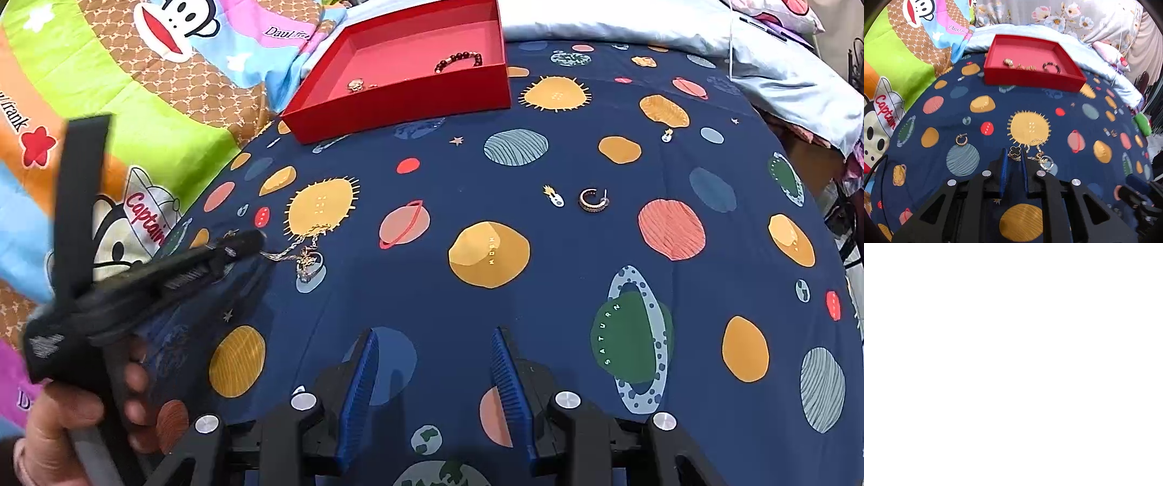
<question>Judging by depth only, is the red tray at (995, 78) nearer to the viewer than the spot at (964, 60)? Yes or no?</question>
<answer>Yes.</answer>
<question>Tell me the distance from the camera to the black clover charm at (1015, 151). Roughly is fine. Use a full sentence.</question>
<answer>The camera is separated from the black clover charm at (1015, 151) by 5 in.</answer>
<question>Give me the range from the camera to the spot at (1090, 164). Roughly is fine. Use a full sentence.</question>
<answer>The estimated depth of the spot at (1090, 164) from the camera is 6 in.</answer>
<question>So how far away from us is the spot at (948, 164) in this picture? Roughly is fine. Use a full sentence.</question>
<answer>From where the picture was taken, the spot at (948, 164) is about 5 in away.</answer>
